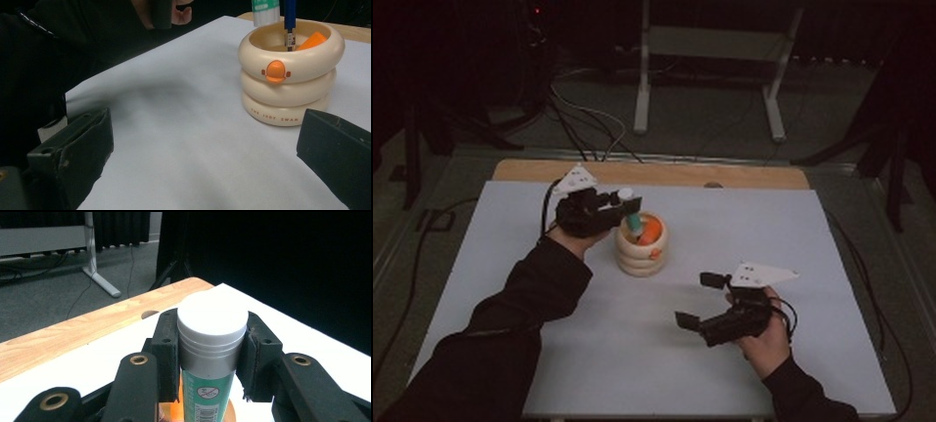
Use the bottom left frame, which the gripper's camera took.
How far from the camera would you say the point at (259, 237) is? I need it in feet. 3.7
distance camera the glue stick seen at (207, 364)
I need it in feet. 0.3
Which of the point at (180, 270) and the point at (217, 255) is at the front, depth-wise? point at (217, 255)
Depth of the point at (87, 322) from the viewer? I need it in feet. 1.3
What's the depth of the point at (71, 233) in this frame? I need it in feet. 4.9
